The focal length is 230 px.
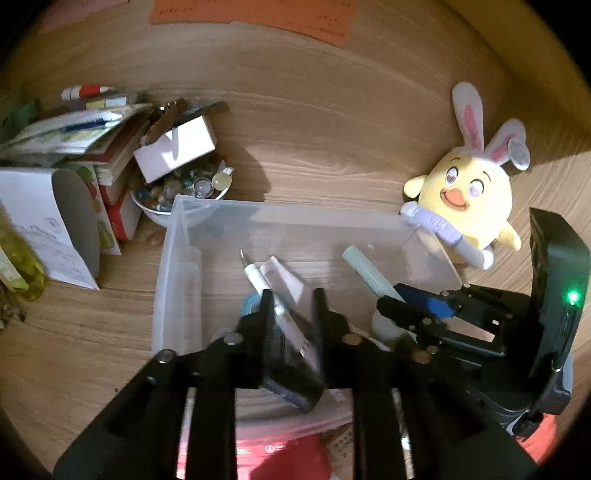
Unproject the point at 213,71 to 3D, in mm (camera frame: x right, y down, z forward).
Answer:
(-84, -173, 176)

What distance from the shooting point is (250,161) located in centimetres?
27.0

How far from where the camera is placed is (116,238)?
0.578 ft

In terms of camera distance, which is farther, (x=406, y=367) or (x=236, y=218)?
(x=236, y=218)

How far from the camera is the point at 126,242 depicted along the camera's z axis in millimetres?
197

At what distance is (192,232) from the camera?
0.581 feet

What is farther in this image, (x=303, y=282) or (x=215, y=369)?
(x=303, y=282)

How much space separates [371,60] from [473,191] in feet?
0.69

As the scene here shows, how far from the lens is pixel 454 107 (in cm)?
23.4

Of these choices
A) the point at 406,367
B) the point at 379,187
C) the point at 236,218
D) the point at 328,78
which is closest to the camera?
the point at 406,367

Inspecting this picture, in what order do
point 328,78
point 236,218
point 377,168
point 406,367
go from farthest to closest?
point 377,168
point 328,78
point 236,218
point 406,367

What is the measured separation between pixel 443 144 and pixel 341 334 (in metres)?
0.37

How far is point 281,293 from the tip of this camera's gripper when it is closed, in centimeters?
7.2

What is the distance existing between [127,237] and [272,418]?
20.9cm

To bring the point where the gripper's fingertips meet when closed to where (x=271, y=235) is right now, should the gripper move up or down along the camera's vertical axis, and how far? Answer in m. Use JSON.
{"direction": "up", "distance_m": 0.038}

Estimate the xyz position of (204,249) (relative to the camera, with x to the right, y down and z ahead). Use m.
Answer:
(-0.084, 0.009, 0.198)

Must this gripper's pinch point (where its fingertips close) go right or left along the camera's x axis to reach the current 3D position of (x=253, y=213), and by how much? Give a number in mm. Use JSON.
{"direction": "left", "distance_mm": 33}

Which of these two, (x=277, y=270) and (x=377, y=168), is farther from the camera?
(x=377, y=168)

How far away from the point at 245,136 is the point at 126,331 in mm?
240

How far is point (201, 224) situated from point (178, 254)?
42 mm

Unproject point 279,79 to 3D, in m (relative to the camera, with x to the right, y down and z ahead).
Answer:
(-0.017, -0.172, 0.199)

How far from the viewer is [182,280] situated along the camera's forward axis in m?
0.15

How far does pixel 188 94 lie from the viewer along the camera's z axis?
0.19m

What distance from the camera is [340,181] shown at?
32.4 centimetres

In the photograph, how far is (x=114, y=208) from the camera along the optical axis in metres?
0.15

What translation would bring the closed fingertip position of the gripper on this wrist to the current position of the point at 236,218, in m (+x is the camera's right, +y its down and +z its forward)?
(-0.047, -0.051, 0.048)

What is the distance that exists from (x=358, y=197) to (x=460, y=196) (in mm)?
164
